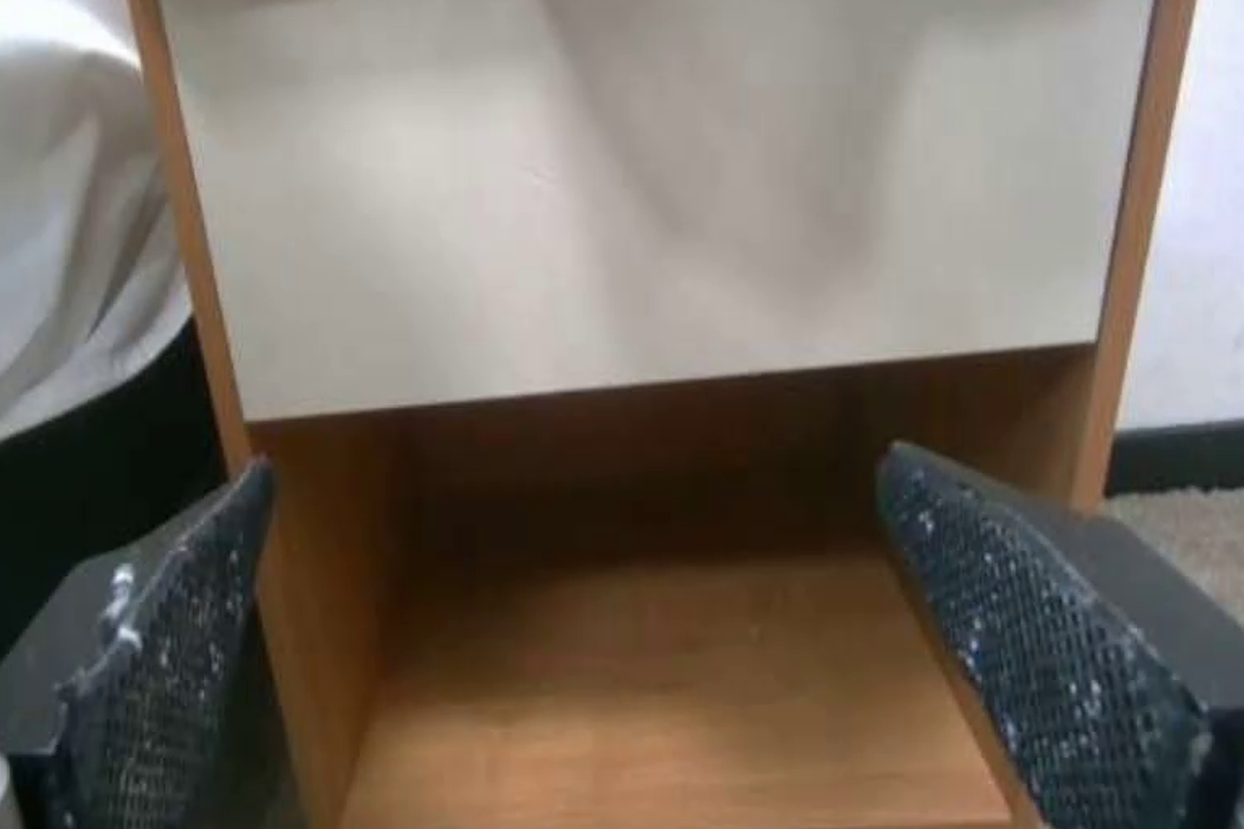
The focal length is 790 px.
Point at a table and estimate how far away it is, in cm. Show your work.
Position in the image: (643, 230)
Edges: (218, 401), (1118, 379)
Apparent size = √((1118 - 218)² + (401 - 379)²) = 900 px
Physical size ≈ 39.4 cm
Distance from the camera = focal length × physical size / apparent size = 790 × 39.4 / 900 = 34.6 cm
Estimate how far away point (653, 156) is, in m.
0.31
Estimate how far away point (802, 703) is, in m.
0.51
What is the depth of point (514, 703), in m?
0.54
